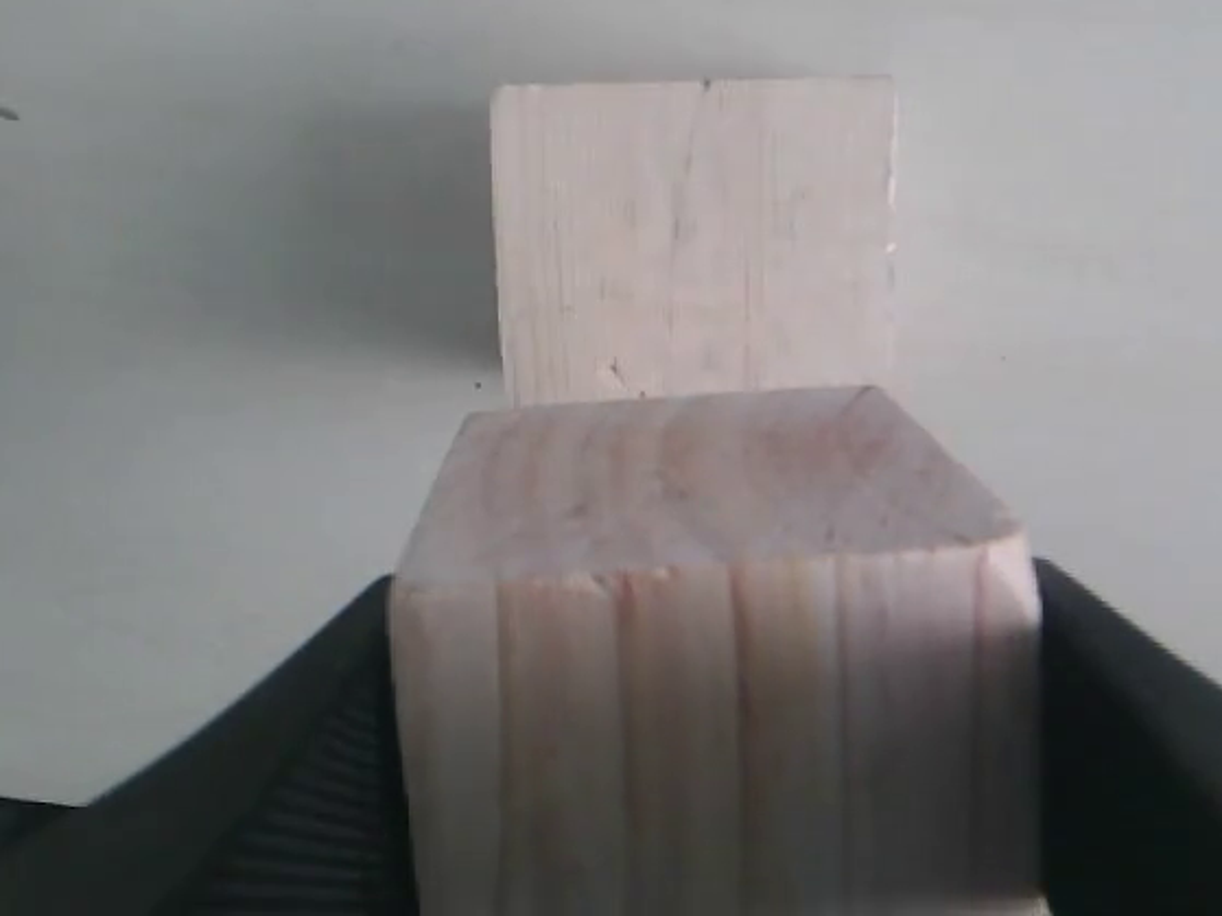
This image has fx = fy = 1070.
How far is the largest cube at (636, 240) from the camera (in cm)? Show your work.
True span ≈ 7.8 cm
Edge pixels: (497, 245), (893, 233)
Span in the image = sqrt((893 - 497)^2 + (245 - 233)^2) = 396 px
Distance = focal length * true span / span in the image = 1070 * 7.8 / 396 = 21.1 cm
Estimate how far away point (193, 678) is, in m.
0.336
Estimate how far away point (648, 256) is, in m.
0.213
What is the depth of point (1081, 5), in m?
0.272
